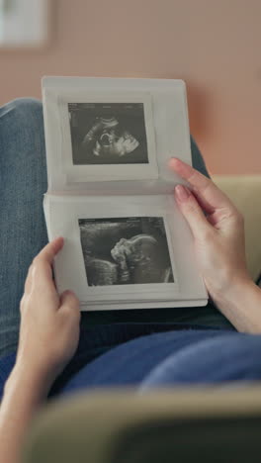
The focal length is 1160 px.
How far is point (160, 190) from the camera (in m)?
1.287
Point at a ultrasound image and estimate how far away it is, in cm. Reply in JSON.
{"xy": [108, 133], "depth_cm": 128.2}
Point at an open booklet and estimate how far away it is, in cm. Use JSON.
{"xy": [120, 192], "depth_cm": 127.1}
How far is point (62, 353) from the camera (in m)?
1.059
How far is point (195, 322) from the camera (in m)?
1.258
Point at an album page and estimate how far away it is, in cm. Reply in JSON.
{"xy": [124, 251], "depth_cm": 124.0}
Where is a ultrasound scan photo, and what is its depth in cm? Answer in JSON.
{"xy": [126, 250], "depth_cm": 124.2}
